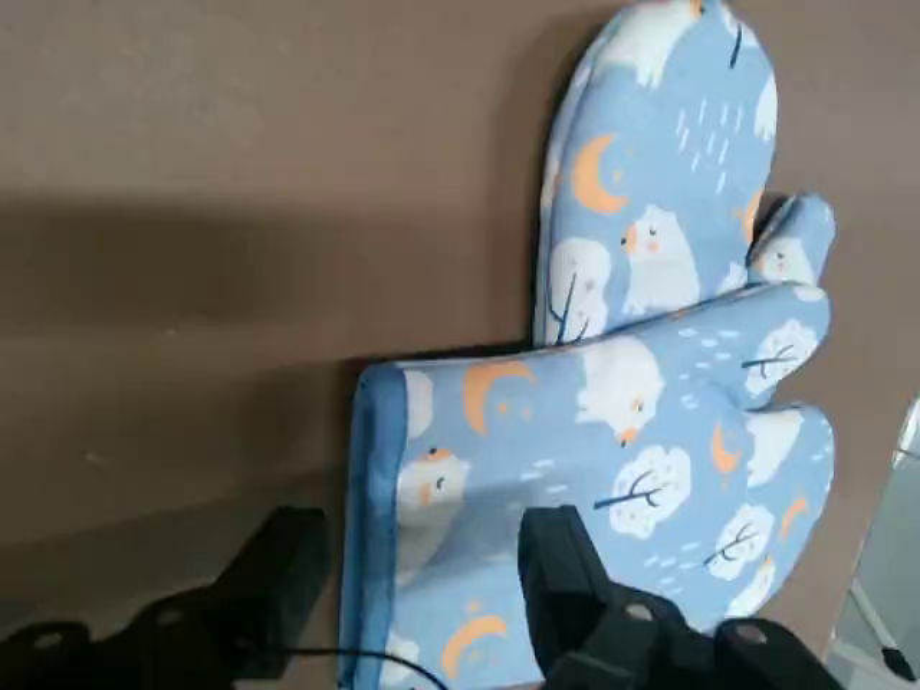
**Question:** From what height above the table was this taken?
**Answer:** The camera is at 15.7 cm.

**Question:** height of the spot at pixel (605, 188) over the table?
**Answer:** Its height is 2.1 cm.

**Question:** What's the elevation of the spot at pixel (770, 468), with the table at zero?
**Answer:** It's 3.4 cm up.

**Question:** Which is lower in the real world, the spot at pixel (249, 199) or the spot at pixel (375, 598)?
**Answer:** The spot at pixel (249, 199) is lower.

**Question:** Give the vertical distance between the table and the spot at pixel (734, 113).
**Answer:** It's 1.9 cm up.

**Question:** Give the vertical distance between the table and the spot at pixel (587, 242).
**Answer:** It's 2.0 cm up.

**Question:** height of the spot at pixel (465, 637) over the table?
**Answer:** It's 3.4 cm up.

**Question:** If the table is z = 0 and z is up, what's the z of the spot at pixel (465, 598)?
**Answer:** Its height is 3.4 cm.

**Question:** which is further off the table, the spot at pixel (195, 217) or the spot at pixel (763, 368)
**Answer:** It's the spot at pixel (763, 368).

